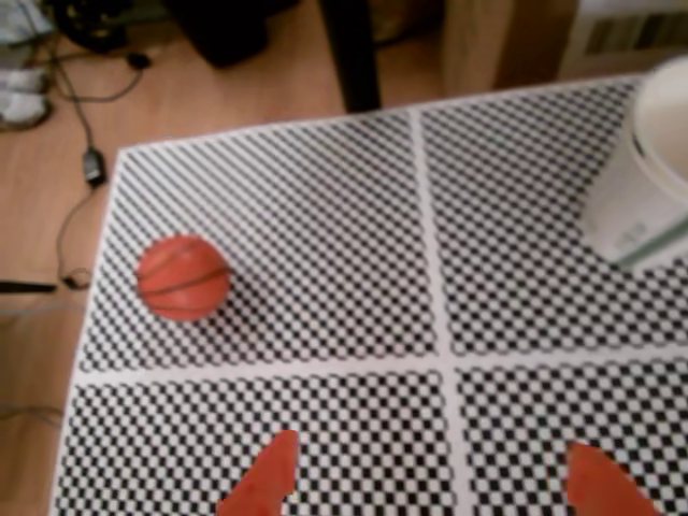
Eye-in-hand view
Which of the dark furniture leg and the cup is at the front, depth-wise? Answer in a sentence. Of the dark furniture leg and the cup, the one in front from the camera's view is the cup.
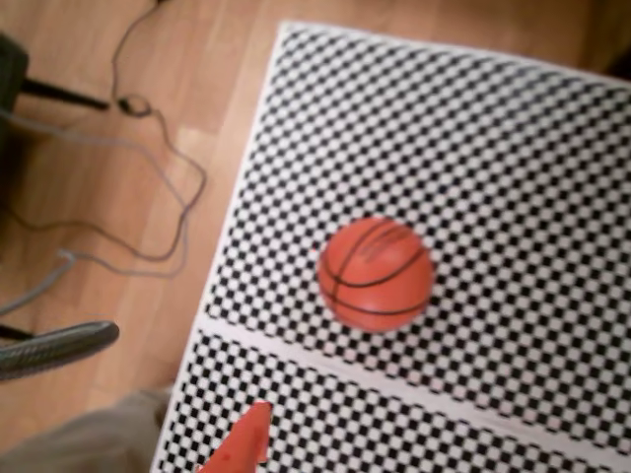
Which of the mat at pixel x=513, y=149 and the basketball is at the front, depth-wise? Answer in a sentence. Of the mat and the basketball, the one in front from the camera's view is the basketball.
